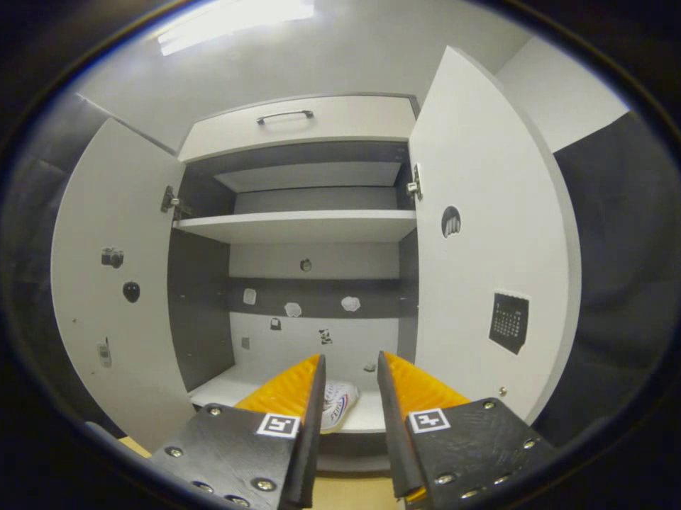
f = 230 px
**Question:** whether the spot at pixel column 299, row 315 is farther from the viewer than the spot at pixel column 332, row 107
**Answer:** Yes

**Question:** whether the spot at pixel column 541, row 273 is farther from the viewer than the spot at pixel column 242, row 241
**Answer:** No

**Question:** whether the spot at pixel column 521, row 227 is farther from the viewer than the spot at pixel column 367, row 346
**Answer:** No

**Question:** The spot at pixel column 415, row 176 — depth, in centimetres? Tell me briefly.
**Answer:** 33.2 cm or so.

